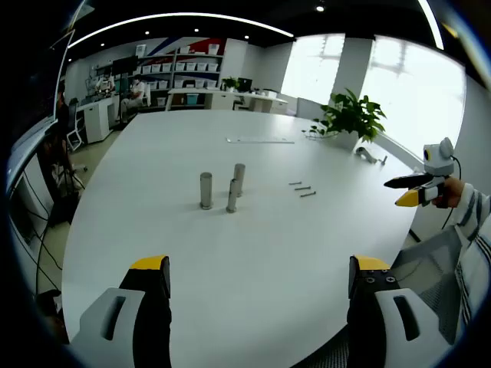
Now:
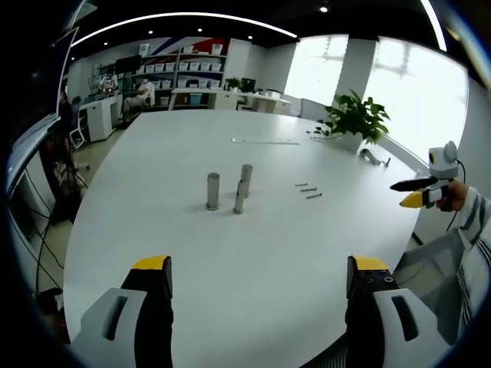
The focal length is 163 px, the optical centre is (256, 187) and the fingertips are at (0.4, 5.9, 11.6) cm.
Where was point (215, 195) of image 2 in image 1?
[208, 194]
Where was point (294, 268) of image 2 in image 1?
[288, 268]
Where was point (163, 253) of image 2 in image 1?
[160, 253]
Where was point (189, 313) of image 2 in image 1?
[188, 313]
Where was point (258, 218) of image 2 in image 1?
[252, 217]
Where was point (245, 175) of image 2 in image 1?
[237, 174]
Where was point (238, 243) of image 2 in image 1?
[231, 242]
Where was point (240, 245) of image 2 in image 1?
[233, 244]
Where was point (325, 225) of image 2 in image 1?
[320, 224]
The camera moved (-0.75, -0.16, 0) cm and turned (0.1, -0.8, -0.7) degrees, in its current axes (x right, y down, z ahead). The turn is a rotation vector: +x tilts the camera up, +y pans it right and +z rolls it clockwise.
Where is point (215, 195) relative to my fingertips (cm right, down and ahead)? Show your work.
Match in image 1: (208, 194)
Lens distortion: small
Without the rotation = (208, 194) rotated by (-0.1, 0.8, 0.7) degrees = (210, 194)
Disparity in x = 210 - 215 = -5 px, too small to triangulate
Depth by eye ~ 26.2 cm
Right of the camera = (x - centre x) * depth / focal length = (215 - 256) * 26.2 / 163 = -6.6 cm
Down from the camera = (y - centre y) * depth / focal length = (195 - 187) * 26.2 / 163 = 1.3 cm
Offset = (right, down, depth) - fingertips = (-6.6, 1.3, 26.2) - (0.4, 5.9, 11.6) = (-7.0, -4.6, 14.6) cm
If I closed now, would that point be between the fingertips? no
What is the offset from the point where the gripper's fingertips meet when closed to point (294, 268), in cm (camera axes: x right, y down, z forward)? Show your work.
Match in image 1: (288, 268)
Lens distortion: too large to triangulate
Depth by eye ~ 21.2 cm
Right of the camera ~ 5.5 cm
Down from the camera ~ 11.8 cm
Offset = (right, down, depth) - fingertips = (5.5, 11.8, 21.2) - (0.4, 5.9, 11.6) = (5.1, 5.9, 9.6) cm
If I closed now, would that point be between the fingertips? no
